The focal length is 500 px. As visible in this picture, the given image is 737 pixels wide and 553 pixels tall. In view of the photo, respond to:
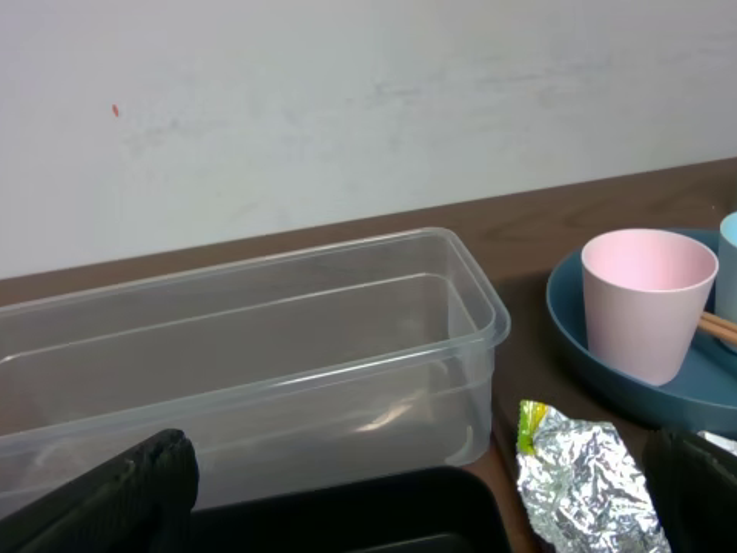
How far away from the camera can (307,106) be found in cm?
54.8

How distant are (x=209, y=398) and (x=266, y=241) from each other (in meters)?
0.389

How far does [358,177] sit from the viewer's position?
1.941ft

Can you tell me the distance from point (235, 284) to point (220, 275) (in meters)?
0.012

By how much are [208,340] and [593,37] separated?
1.682ft

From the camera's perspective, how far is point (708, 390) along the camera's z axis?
0.292 metres

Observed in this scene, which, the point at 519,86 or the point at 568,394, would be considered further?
the point at 519,86

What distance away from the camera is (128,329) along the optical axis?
345 millimetres

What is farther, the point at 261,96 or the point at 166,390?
the point at 261,96

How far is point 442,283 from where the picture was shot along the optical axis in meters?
0.344

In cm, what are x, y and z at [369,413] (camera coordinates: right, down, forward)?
(0.1, 6.8, 24.8)

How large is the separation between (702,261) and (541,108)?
0.353 meters

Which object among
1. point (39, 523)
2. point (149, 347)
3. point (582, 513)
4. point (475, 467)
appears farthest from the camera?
point (149, 347)

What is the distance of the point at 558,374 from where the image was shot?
33.3 centimetres

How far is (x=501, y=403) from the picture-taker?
0.320m

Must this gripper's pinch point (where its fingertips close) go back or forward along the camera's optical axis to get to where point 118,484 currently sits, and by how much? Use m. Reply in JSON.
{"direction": "back", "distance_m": 0.018}

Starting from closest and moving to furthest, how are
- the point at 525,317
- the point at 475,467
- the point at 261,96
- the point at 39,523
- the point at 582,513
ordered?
1. the point at 39,523
2. the point at 582,513
3. the point at 475,467
4. the point at 525,317
5. the point at 261,96

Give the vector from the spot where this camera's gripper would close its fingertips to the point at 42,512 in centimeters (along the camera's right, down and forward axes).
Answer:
(-5.0, -0.4, -2.7)

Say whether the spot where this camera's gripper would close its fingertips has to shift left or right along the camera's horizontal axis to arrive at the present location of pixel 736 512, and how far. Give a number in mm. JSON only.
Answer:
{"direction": "right", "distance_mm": 40}

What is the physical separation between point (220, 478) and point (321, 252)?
5.85 inches

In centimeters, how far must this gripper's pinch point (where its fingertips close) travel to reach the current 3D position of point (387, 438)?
17.3

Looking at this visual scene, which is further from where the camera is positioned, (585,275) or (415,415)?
(585,275)

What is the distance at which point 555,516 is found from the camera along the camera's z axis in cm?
22.4

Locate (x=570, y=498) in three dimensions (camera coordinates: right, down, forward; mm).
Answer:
(96, 106, 228)

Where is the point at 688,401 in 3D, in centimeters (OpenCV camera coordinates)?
(16.9, 6.6, 24.6)

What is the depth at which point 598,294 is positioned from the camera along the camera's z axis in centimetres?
27.8

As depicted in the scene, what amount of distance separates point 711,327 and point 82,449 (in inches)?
13.80
